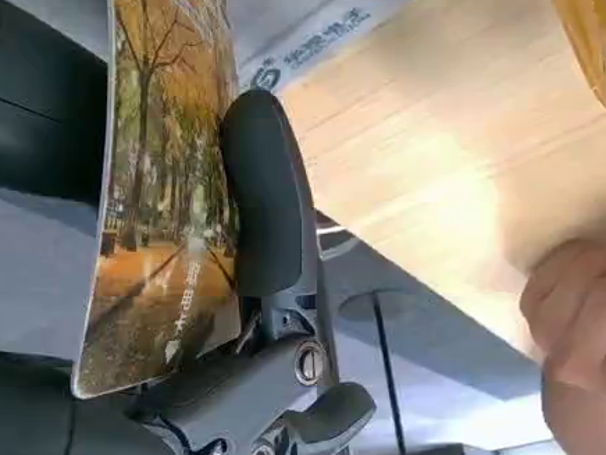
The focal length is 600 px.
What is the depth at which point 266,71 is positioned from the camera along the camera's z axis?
171 mm

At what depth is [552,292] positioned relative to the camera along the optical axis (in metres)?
0.33

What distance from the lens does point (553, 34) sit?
8.43 inches

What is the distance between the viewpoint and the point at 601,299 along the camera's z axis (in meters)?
0.31
